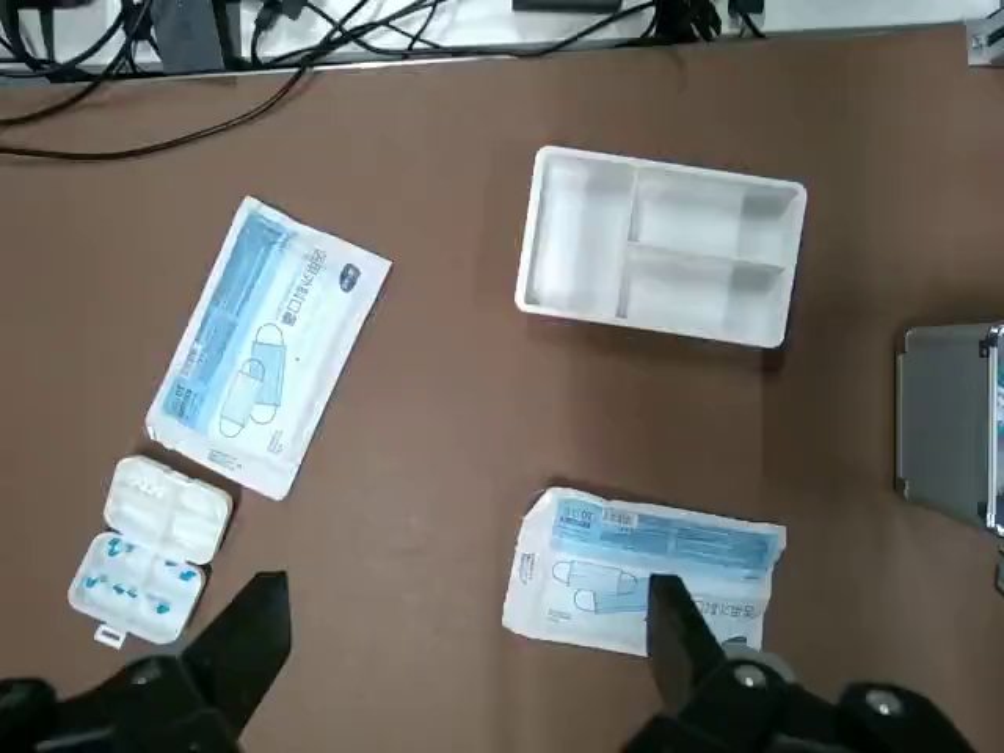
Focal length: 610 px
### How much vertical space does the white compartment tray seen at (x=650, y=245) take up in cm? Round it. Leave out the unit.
3

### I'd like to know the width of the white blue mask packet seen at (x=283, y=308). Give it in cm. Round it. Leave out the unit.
14

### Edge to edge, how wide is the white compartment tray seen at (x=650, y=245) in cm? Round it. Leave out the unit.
14

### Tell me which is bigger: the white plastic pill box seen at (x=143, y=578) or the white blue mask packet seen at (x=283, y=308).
white blue mask packet

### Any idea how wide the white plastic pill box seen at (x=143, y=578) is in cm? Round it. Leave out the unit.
11

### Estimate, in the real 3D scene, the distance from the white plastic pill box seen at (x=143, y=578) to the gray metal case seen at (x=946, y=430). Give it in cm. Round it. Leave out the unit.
72

